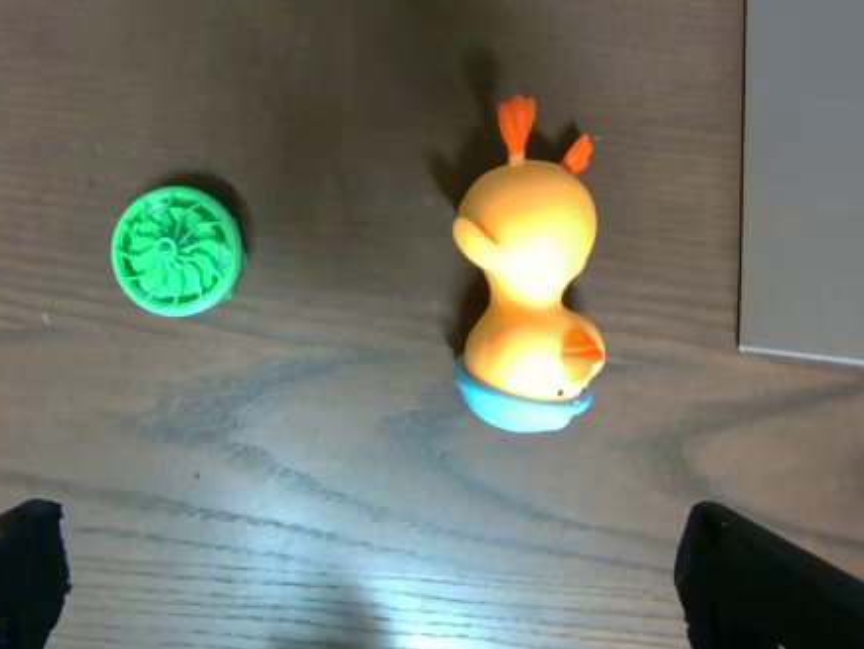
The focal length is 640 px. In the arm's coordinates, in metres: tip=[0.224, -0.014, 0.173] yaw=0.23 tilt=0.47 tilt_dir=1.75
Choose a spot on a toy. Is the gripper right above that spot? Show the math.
Toy: at (530, 361)
Where the gripper would land: (350, 393)
Gap right in the image ≈ 0.065 m
Gap up in the image ≈ 0.018 m
Image right, in the arm's axes = (cos(yaw), sin(yaw)) = (cos(0.23), sin(0.23)) = (0.974, 0.228)
Image up, in the arm's axes = (-sin(yaw), cos(yaw)) = (-0.228, 0.974)
Move = gap right × image right + gap up × image up = 0.065 × (0.974, 0.228) + 0.018 × (-0.228, 0.974) = (0.059, 0.032) m
Goal = tip + move = (0.224, -0.014) + (0.059, 0.032) = (0.283, 0.018) m
Distance to move = √(0.059² + 0.032²) = 0.067 m
Lined up (within 0.02 m)? 0.067 ≥ 0.02, so no
